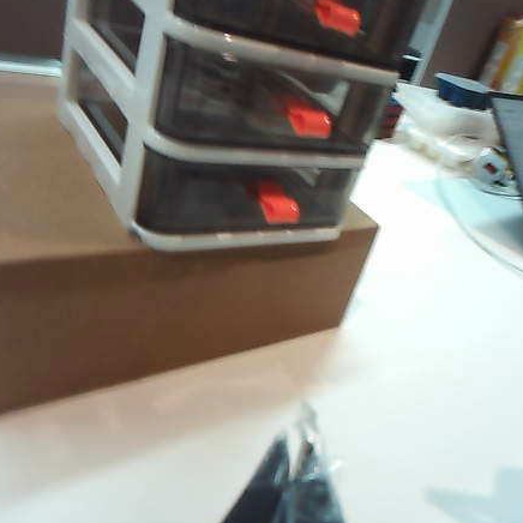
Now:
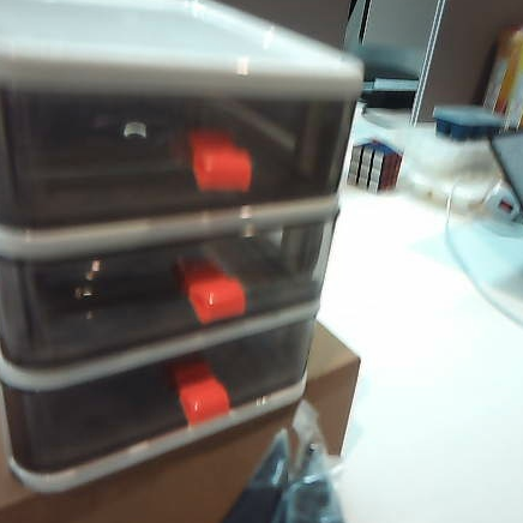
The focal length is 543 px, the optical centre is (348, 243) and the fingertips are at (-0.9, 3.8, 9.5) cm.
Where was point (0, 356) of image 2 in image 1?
[151, 126]
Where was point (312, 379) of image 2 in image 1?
[344, 230]
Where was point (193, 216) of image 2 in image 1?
[305, 53]
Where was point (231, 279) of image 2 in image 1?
[318, 112]
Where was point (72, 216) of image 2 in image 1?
[227, 25]
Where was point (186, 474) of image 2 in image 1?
[246, 274]
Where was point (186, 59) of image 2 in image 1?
out of view
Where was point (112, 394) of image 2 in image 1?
[214, 187]
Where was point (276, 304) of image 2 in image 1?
[337, 149]
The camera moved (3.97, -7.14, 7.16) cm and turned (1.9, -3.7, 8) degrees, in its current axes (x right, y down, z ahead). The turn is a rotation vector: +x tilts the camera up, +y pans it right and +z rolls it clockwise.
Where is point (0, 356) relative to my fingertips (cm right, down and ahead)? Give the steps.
In image 1: (151, 126)
Lens distortion: small
With the camera's turn undone = (151, 126) rotated by (-1.9, 3.7, -8) degrees = (178, 172)
Shift in y = 172 - 356 = -184 px
Pixels from centre = 172 - 243 = -71 px
Depth = (focal length * move down - pixels from centre * move ahead) / shift = (543 * (-7.14) - (-71) * 7.16) / (-184) = (-3877.02 - (-508.36)) / (-184) = -3368.66 / (-184) = 18.3 cm
Right of the camera = (x - centre x) * depth / focal length = (0 - 348) * 18.3 / 543 = -11.7 cm
Down from the camera = (y - centre y) * depth / focal length = (356 - 243) * 18.3 / 543 = 3.8 cm
From the fingertips = (right, down, depth) - fingertips = (-11.7, 3.8, 18.3) - (-0.9, 3.8, 9.5) = (-10.8, 0.0, 8.8) cm
Between the fingers? no
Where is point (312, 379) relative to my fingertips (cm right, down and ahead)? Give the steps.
In image 1: (344, 230)
Lens distortion: small
With the camera's turn undone = (344, 230) rotated by (-1.9, 3.7, -8) degrees = (378, 246)
Shift in y = 246 - 379 = -133 px
Pixels from centre = 246 - 243 = 3 px
Depth = (focal length * move down - pixels from centre * move ahead) / shift = (543 * (-7.14) - 3 * 7.16) / (-133) = (-3877.02 - 21.48) / (-133) = -3898.5 / (-133) = 29.3 cm
Right of the camera = (x - centre x) * depth / focal length = (312 - 348) * 29.3 / 543 = -1.9 cm
Down from the camera = (y - centre y) * depth / focal length = (379 - 243) * 29.3 / 543 = 7.3 cm
From the fingertips = (right, down, depth) - fingertips = (-1.9, 7.3, 29.3) - (-0.9, 3.8, 9.5) = (-1.0, 3.5, 19.8) cm
Between the fingers? no
